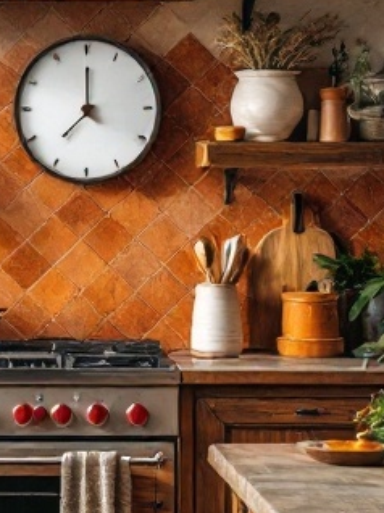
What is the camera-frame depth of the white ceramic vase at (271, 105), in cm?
555.9
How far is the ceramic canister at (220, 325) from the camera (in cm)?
546.9
